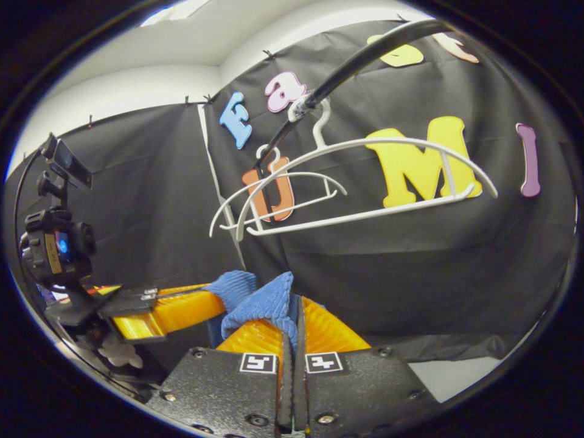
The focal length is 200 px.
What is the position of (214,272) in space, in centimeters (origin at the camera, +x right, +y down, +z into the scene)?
(-45.2, 35.0, 103.3)

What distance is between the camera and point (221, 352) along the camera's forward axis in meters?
0.064

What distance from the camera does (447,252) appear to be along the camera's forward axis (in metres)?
0.506

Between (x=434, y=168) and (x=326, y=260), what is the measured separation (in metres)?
0.587

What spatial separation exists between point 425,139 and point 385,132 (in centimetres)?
14.1

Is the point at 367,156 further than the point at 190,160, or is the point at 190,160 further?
the point at 190,160

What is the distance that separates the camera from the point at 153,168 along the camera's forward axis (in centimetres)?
86.0

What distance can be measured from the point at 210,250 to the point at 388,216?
922 millimetres

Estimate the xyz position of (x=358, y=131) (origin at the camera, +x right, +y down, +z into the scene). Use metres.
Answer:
(0.231, -0.352, 0.594)

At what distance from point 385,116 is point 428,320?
93.2 cm

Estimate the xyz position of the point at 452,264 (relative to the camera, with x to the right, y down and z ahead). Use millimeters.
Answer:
(571, 178, 499)

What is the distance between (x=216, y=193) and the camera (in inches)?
41.24

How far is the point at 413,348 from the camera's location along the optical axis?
0.567 m

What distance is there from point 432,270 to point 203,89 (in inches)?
77.89

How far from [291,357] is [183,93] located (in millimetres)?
1777

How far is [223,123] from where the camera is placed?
0.954 metres

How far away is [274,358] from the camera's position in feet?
0.209

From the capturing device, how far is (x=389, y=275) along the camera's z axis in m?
0.651

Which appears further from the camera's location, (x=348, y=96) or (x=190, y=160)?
(x=190, y=160)

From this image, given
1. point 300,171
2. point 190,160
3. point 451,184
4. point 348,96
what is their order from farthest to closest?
point 190,160 → point 300,171 → point 348,96 → point 451,184

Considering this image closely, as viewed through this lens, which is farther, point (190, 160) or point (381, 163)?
point (190, 160)

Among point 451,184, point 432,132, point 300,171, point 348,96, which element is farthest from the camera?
point 300,171

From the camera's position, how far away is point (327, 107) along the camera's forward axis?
0.208 meters
